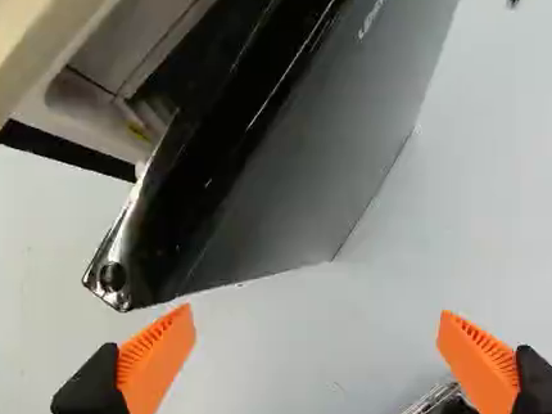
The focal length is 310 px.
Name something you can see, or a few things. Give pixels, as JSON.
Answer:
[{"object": "fridge door", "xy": [321, 136]}]

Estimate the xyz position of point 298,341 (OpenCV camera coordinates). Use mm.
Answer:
(68, 408, 889)

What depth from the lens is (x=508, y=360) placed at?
11.3 cm

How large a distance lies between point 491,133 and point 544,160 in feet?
0.544

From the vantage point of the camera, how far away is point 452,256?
814mm

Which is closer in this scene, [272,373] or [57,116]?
[57,116]

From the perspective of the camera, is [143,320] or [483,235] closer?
[483,235]

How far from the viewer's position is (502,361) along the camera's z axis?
113 mm

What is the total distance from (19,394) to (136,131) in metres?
1.359

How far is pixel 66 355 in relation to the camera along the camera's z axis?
112.3cm

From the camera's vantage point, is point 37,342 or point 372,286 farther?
point 37,342

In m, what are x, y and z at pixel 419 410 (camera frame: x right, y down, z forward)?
(0.381, 0.545, 0.713)

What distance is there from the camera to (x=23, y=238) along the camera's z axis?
1256mm

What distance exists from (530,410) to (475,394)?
33 mm

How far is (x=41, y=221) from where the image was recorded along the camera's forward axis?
1242 millimetres

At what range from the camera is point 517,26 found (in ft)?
2.879

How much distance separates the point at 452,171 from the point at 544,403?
35.17 inches

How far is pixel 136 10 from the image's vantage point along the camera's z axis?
0.312 metres
